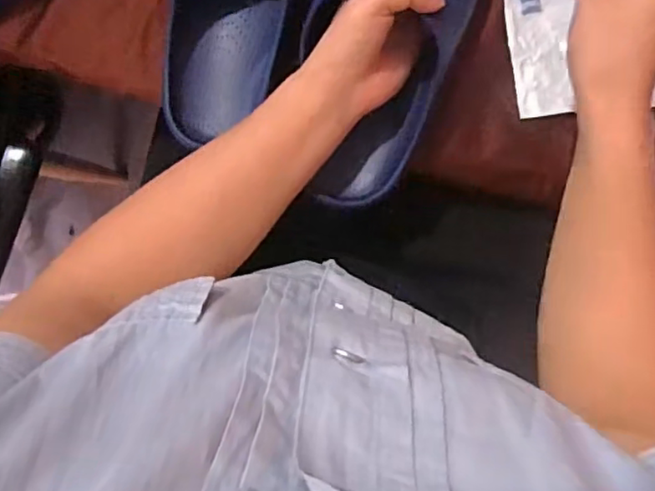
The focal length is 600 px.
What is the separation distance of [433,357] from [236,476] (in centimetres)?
12.2

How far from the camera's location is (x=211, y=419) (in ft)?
0.807

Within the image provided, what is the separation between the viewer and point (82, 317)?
348 millimetres

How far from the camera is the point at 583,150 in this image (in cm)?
41.8

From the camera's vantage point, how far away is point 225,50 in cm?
45.0

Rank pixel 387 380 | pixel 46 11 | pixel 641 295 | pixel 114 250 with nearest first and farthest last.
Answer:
pixel 387 380
pixel 114 250
pixel 641 295
pixel 46 11

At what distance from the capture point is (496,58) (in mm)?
479

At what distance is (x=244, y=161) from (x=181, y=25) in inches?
5.05

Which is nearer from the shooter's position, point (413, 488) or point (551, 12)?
point (413, 488)

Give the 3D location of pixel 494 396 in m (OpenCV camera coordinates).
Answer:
(0.076, 0.068, 0.306)

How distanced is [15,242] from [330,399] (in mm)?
583

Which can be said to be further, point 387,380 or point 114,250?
point 114,250

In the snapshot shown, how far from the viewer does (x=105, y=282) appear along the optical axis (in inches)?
14.09

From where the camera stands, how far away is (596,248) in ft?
1.378

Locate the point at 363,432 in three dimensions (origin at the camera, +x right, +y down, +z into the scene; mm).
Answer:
(14, 76, 269)

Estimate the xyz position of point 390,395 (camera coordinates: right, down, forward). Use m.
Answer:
(0.026, 0.065, 0.286)

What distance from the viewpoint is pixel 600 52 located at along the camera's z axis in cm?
38.3

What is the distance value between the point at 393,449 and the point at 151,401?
3.99 inches

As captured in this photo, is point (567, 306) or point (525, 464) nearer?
point (525, 464)

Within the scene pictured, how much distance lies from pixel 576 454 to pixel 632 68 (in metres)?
0.231

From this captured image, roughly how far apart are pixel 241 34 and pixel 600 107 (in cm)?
26.0

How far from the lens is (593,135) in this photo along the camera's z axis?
1.326 feet

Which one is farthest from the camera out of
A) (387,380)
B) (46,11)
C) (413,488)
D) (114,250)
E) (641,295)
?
(46,11)
